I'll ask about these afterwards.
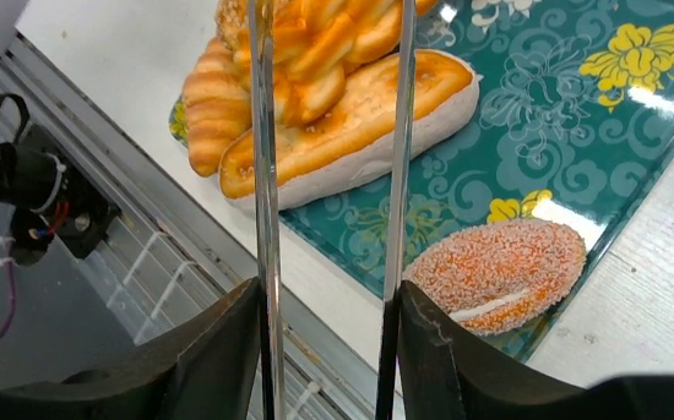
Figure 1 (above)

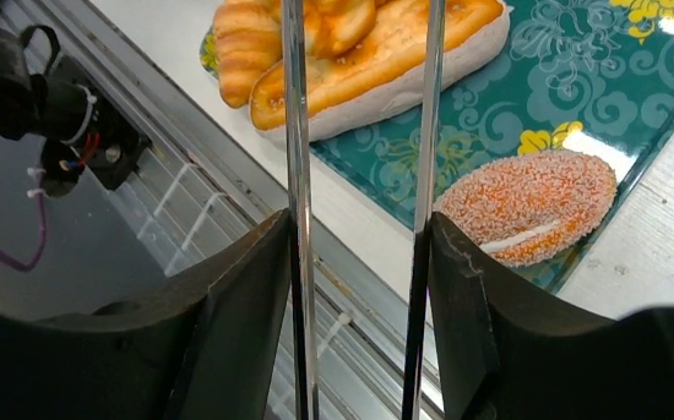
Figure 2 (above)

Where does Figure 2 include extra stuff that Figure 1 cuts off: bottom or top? Bottom.
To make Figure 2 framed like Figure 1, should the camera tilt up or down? Up.
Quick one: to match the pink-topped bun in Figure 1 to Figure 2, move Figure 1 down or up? Up.
